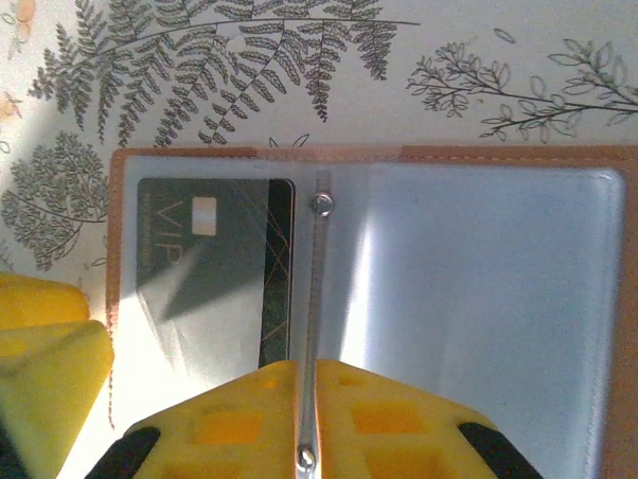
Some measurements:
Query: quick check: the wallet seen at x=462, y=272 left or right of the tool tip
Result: I'd say right.
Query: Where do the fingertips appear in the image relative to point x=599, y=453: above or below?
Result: The fingertips appear above point x=599, y=453 in the image.
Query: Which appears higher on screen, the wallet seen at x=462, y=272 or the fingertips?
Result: The wallet seen at x=462, y=272 is higher in the image.
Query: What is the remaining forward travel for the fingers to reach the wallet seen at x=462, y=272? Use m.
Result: 0.017 meters in the pointing direction.
